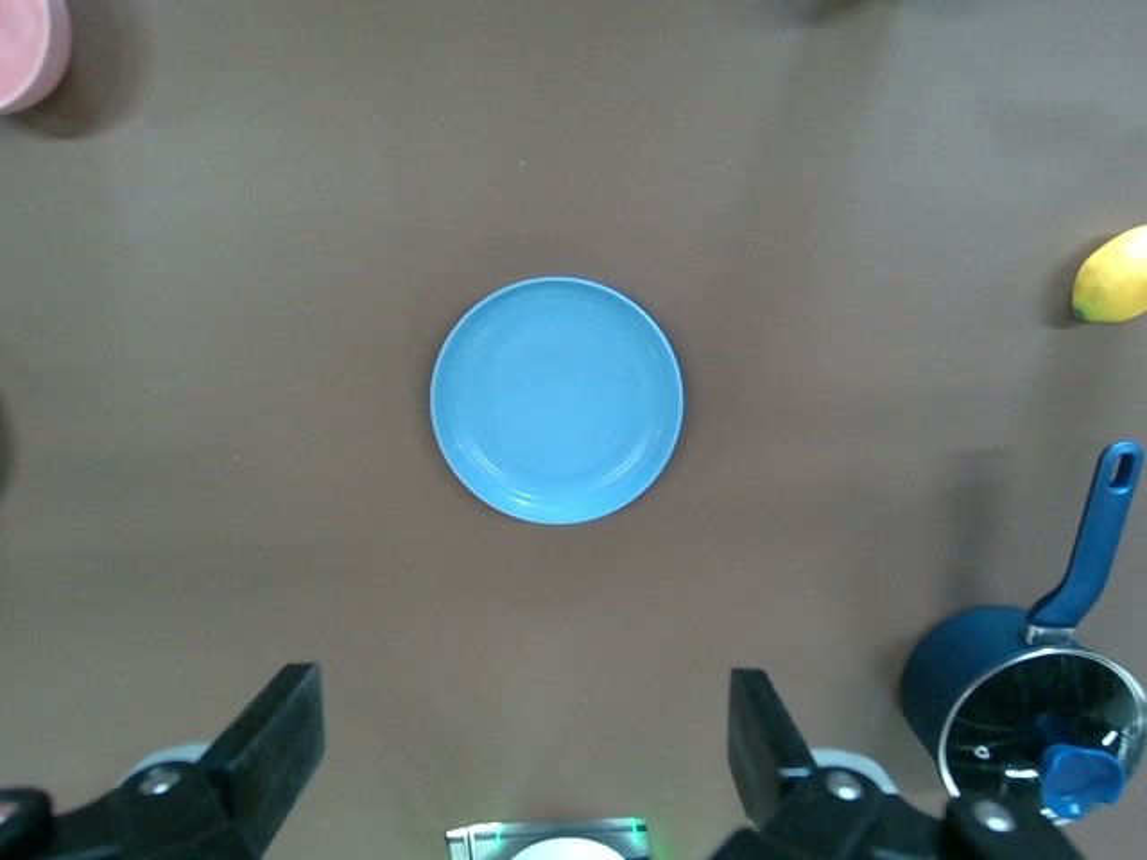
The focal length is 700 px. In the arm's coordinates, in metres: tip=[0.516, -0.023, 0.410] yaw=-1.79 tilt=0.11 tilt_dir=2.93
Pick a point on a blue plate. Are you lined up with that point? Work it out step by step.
Blue plate: at (558, 402)
Going straight down, the gripper lands at: (559, 394)
Error right in the picture ≈ 0.000 m
Error up in the picture ≈ -0.007 m
Picture right, in the arm's axes = (cos(yaw), sin(yaw)) = (cos(-1.79), sin(-1.79)) = (-0.217, -0.976)
Picture up, in the arm's axes = (-sin(yaw), cos(yaw)) = (0.976, -0.217)
Move = error right × picture right + error up × picture up = 0.000 × (-0.217, -0.976) + (-0.007) × (0.976, -0.217) = (-0.007, 0.002) m
Goal = tip + move = (0.516, -0.023) + (-0.007, 0.002) = (0.509, -0.021) m
Distance to move = √((-0.007)² + 0.002²) = 0.007 m
Lined up (within 0.02 m)? 0.007 < 0.02, so yes
